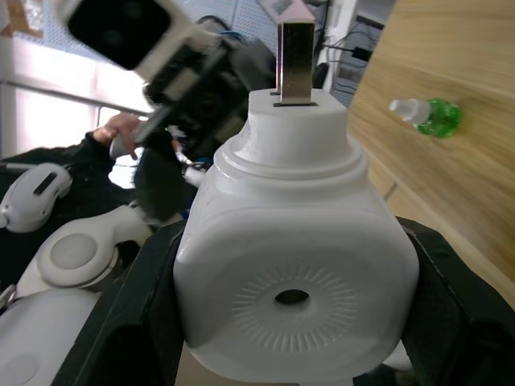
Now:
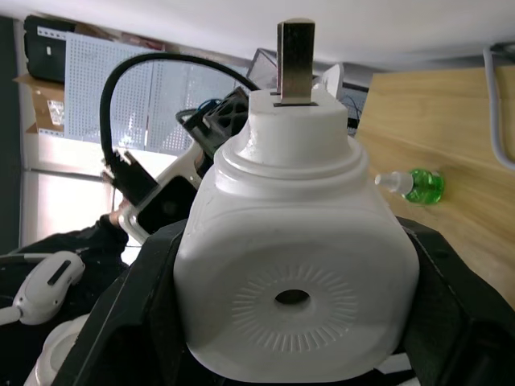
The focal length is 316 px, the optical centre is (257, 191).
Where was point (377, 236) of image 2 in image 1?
on the gripper
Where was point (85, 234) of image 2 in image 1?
[71, 151]
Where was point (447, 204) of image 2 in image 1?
[461, 138]
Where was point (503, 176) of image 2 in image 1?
out of view
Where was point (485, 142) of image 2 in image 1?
out of view
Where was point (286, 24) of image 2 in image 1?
on the gripper
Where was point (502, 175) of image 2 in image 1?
out of view
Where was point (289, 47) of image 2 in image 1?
on the gripper
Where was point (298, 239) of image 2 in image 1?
moved
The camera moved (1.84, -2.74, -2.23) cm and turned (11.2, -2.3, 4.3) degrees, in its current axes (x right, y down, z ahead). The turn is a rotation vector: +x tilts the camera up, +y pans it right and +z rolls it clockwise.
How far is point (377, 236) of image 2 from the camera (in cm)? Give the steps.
Same point in image 1: it moves with the camera, so can't triangulate
Estimated depth ≈ 6.4 cm
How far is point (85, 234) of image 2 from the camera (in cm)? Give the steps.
Same point in image 1: (71, 151)
Lens distortion: small
With the camera's turn undone = (71, 151) rotated by (-11.2, 2.3, -4.3) degrees = (88, 226)
Parallax in y = 226 - 234 = -8 px, too small to triangulate
Estimated depth ≈ 78.2 cm
